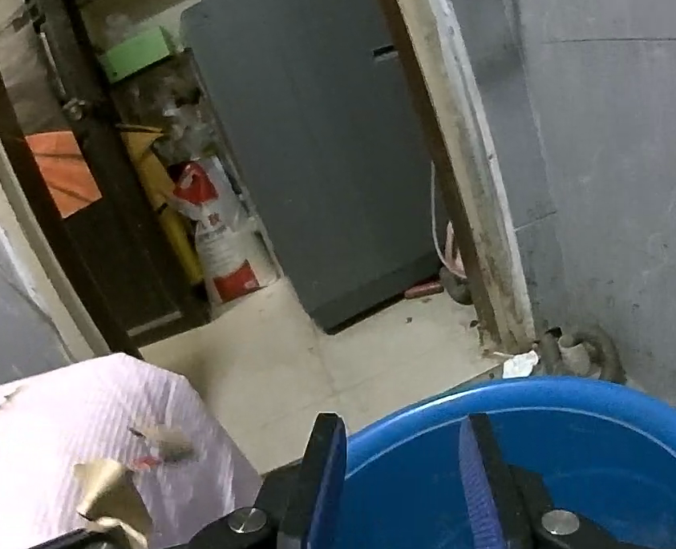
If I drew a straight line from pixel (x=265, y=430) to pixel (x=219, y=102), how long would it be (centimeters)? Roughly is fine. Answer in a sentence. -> Between pixel (x=265, y=430) and pixel (x=219, y=102), the distance is 70 centimeters.
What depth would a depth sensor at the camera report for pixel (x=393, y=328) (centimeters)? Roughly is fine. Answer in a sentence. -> Seen from the camera, pixel (x=393, y=328) lies at a depth of 115 centimeters.
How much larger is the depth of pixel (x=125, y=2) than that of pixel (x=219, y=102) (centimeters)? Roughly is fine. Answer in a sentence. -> The range offset of pixel (x=125, y=2) beyond pixel (x=219, y=102) is 62 centimeters.
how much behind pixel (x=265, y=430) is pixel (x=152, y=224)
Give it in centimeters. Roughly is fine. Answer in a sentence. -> The range offset of pixel (x=152, y=224) beyond pixel (x=265, y=430) is 45 centimeters.
